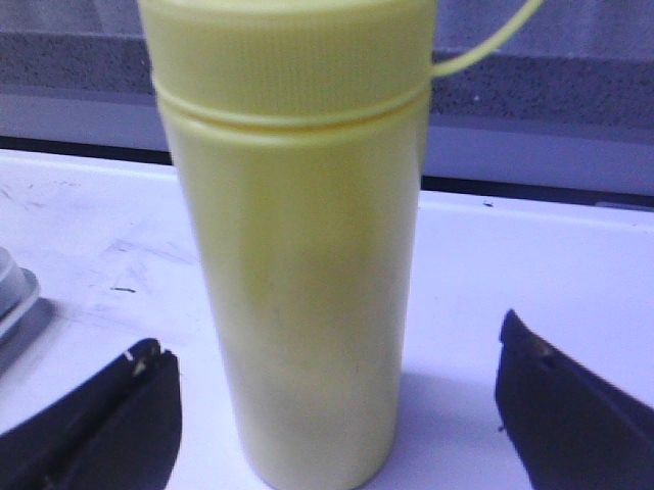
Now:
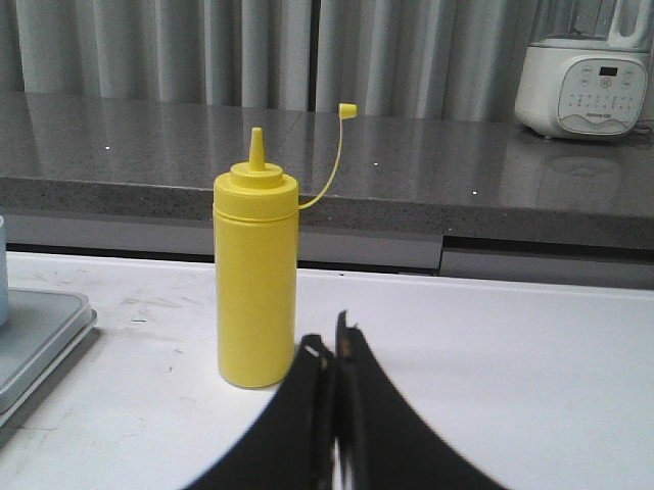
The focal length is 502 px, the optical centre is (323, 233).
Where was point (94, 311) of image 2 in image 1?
[31, 276]
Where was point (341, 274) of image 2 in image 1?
[487, 203]
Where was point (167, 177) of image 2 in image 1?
hidden
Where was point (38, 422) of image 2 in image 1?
out of view
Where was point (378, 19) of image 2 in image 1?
out of view
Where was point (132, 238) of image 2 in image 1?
[144, 130]
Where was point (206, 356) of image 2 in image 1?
[225, 388]
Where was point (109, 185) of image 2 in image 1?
[89, 39]
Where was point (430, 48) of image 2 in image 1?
out of view
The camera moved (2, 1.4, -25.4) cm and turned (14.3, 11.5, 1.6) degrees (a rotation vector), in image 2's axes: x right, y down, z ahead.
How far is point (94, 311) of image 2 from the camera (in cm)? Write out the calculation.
Same point in image 1: (31, 276)
Lens distortion: small
With the camera's turn undone = (31, 276) rotated by (-14.3, -11.5, -1.6) degrees = (-147, 439)
Parallax in x = -147 - 94 = -241 px
Pixels from centre = -147 - 323 = -470 px
Depth = (focal length * move right - pixels from centre * move ahead) / parallax = (502 * 2 - (-470) * (-25.4)) / (-241) = (1004 - 11938) / (-241) = -10934 / (-241) = 45.4 cm
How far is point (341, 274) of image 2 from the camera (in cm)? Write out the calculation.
Same point in image 1: (487, 203)
Lens distortion: small
With the camera's turn undone = (487, 203) rotated by (-14.3, -11.5, -1.6) degrees = (383, 325)
Parallax in y = 325 - 274 = 51 px
Pixels from centre = 325 - 233 = 92 px
Depth = (focal length * move down - pixels from centre * move ahead) / parallax = (502 * 1.4 - 92 * (-25.4)) / 51 = (702.8 - (-2336.8)) / 51 = 3039.6 / 51 = 59.6 cm
